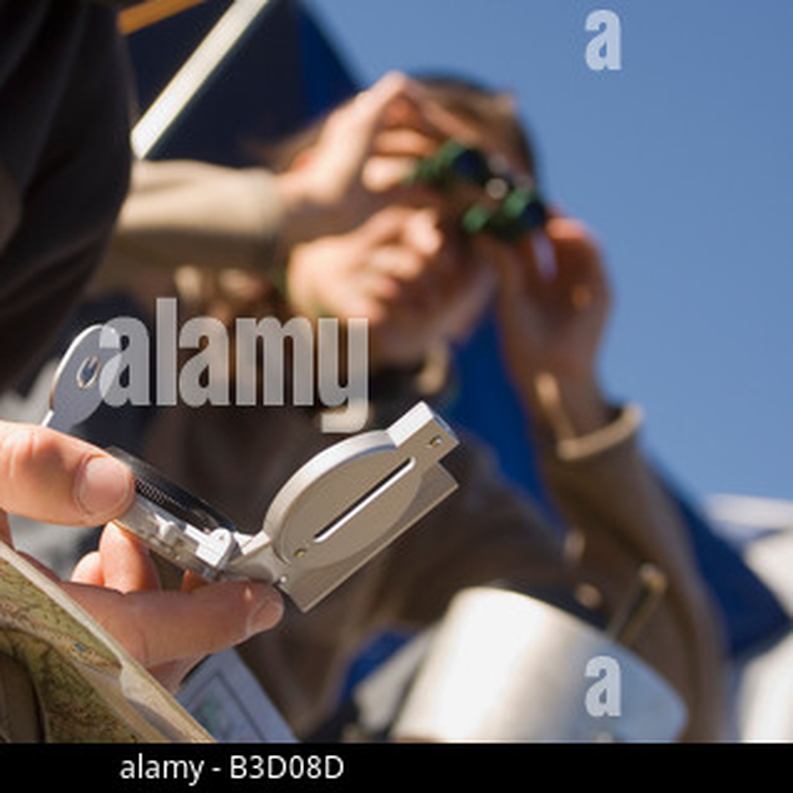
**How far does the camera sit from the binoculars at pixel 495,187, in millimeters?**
The depth is 1681 mm.

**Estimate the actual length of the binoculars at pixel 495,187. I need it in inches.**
Best guess, 3.9 in.

